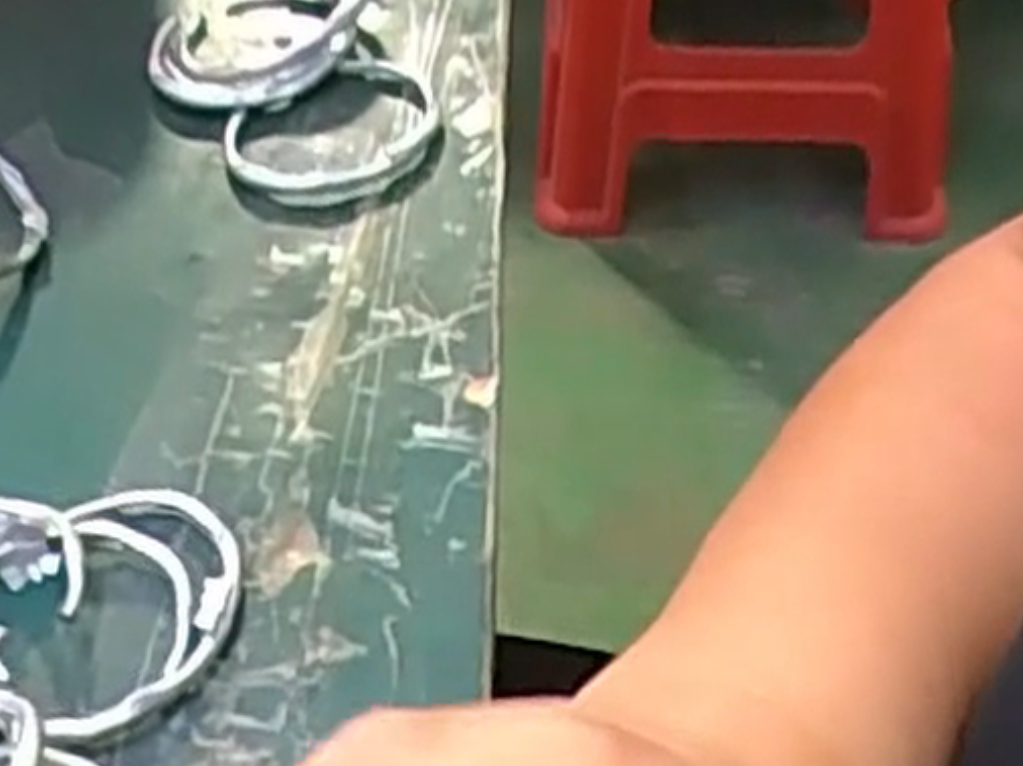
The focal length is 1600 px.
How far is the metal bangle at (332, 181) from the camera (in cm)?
48.5
